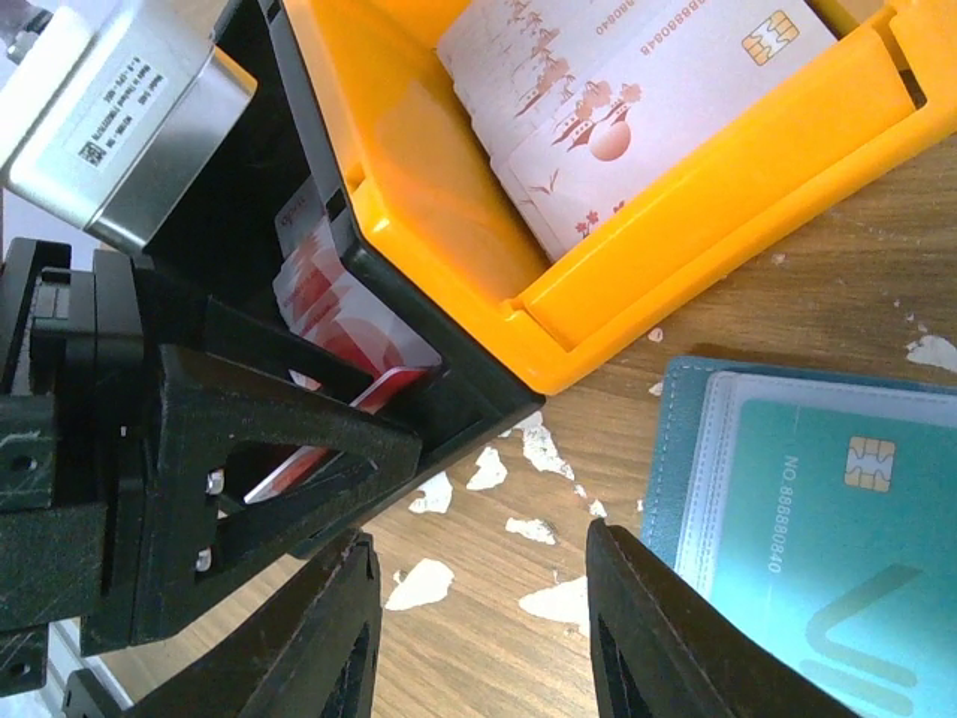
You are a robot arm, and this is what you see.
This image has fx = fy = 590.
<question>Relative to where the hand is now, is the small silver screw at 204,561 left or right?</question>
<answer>Left, no doubt.</answer>
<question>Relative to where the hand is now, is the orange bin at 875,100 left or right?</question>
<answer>Right, no doubt.</answer>
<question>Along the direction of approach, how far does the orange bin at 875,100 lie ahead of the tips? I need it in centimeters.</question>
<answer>5cm ahead.</answer>
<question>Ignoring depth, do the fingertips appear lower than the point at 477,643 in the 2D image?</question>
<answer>No.</answer>
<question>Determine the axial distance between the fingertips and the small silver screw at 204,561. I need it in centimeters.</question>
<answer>3cm from the fingertips.</answer>
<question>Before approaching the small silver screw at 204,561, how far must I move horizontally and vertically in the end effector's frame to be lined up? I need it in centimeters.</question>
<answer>Go 7cm left and 3cm down.</answer>
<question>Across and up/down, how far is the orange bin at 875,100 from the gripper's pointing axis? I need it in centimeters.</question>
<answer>Go 8cm right and 7cm up.</answer>
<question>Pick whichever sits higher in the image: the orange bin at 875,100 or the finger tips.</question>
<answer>In the image, the orange bin at 875,100 appears higher than the finger tips.</answer>
